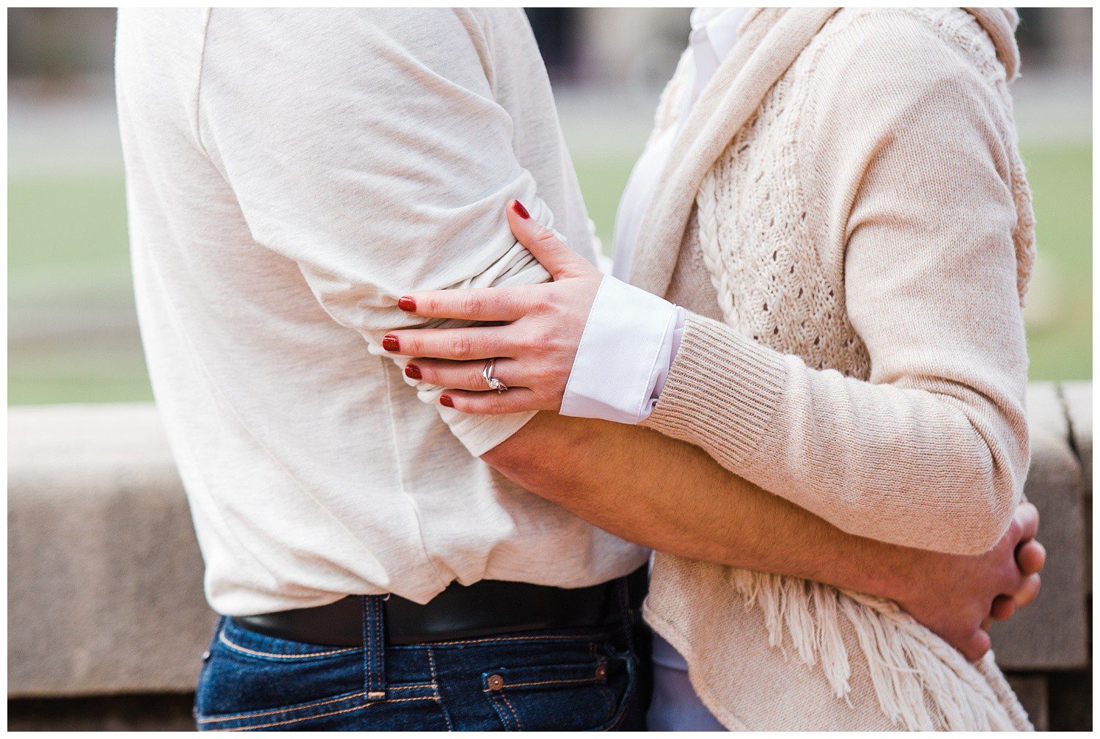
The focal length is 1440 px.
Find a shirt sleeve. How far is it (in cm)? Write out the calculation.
Pixel: (372, 164)
Opposite edges: (263, 12), (530, 415)
Size in pixels = sqrt((530 - 263)^2 + (415 - 12)^2) = 483 px
Physical size ≈ 33.7 cm
Depth = focal length * physical size / size in pixels = 1440 * 33.7 / 483 = 100.5 cm
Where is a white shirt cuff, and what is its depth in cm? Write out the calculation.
Pixel: (622, 354)
Opposite edges: (598, 417), (646, 292)
Size in pixels = sqrt((646 - 598)^2 + (417 - 292)^2) = 134 px
Physical size ≈ 9.7 cm
Depth = focal length * physical size / size in pixels = 1440 * 9.7 / 134 = 104.2 cm
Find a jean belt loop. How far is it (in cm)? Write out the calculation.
Pixel: (374, 649)
Opposite edges: (372, 596), (375, 699)
Size in pixels = sqrt((375 - 372)^2 + (699 - 596)^2) = 103 px
Physical size ≈ 8.2 cm
Depth = focal length * physical size / size in pixels = 1440 * 8.2 / 103 = 114.6 cm
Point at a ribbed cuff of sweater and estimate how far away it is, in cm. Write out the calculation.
Pixel: (719, 390)
Opposite edges: (706, 450), (732, 329)
Size in pixels = sqrt((732 - 706)^2 + (450 - 329)^2) = 124 px
Physical size ≈ 9.1 cm
Depth = focal length * physical size / size in pixels = 1440 * 9.1 / 124 = 105.7 cm
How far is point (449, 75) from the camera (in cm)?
102.6
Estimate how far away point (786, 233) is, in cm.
112.4
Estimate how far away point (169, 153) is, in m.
1.061
